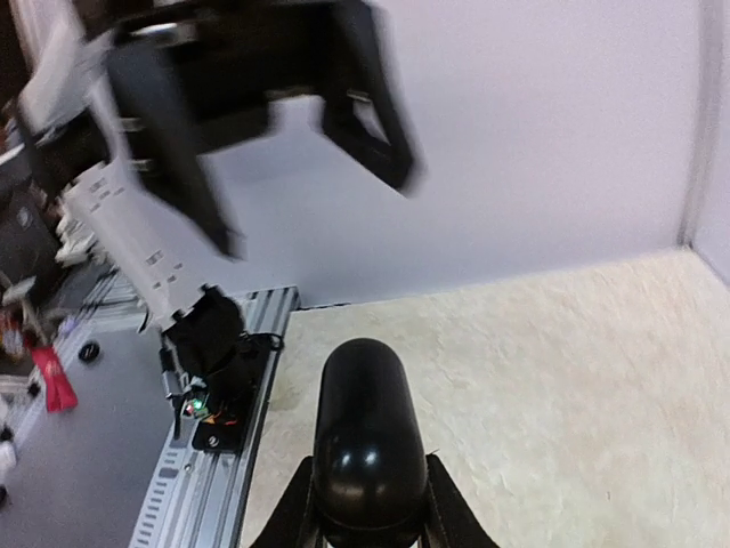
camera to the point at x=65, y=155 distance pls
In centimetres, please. 31.3 centimetres.
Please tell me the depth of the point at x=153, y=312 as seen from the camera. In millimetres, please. 372 millimetres.
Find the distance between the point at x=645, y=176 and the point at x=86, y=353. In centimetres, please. 103.2 centimetres.
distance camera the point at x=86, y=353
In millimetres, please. 592 millimetres.
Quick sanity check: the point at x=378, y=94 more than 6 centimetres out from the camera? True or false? True.
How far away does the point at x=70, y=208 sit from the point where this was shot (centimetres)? 32.6 centimetres.
